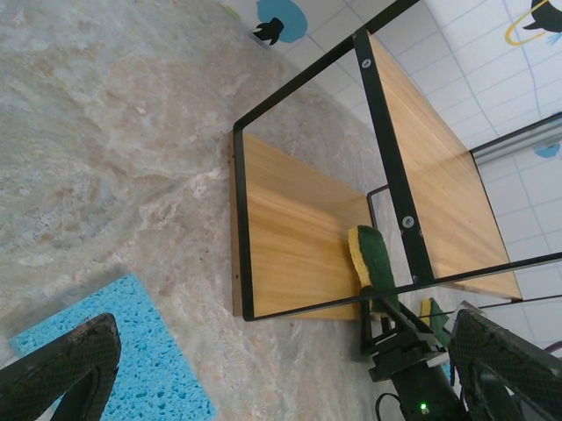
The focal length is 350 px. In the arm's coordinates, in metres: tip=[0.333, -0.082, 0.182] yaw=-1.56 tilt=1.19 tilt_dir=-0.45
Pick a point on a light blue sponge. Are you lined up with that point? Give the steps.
Light blue sponge: pixel (156, 386)
Going straight down, the gripper lands at: (62, 368)
Gap right in the picture ≈ 0.055 m
Gap up in the picture ≈ -0.009 m
Picture right, in the arm's axes = (cos(yaw), sin(yaw)) = (cos(-1.56), sin(-1.56)) = (0.011, -1.000)
Picture up, in the arm's axes = (-sin(yaw), cos(yaw)) = (1.000, 0.011)
Move = gap right · picture right + gap up · picture up = 0.055 · (0.011, -1.000) + (-0.009) · (1.000, 0.011) = (-0.008, -0.055) m
New position = tip + move = (0.333, -0.082) + (-0.008, -0.055) = (0.325, -0.137) m
Distance to move = √((-0.008)² + (-0.055)²) = 0.056 m
Lined up (within 0.02 m)? 0.056 ≥ 0.02, so no
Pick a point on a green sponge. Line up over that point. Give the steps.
Green sponge: pixel (370, 254)
Going straight down, the gripper lands at: (62, 368)
Gap right in the picture ≈ 0.310 m
Gap up in the picture ≈ 0.149 m
Picture right, in the arm's axes = (cos(yaw), sin(yaw)) = (cos(-1.56), sin(-1.56)) = (0.011, -1.000)
Picture up, in the arm's axes = (-sin(yaw), cos(yaw)) = (1.000, 0.011)
Move = gap right · picture right + gap up · picture up = 0.310 · (0.011, -1.000) + 0.149 · (1.000, 0.011) = (0.152, -0.308) m
New position = tip + move = (0.333, -0.082) + (0.152, -0.308) = (0.485, -0.390) m
Distance to move = √(0.152² + (-0.308)²) = 0.343 m
Lined up before moving (within 0.02 m)? 0.343 ≥ 0.02, so no
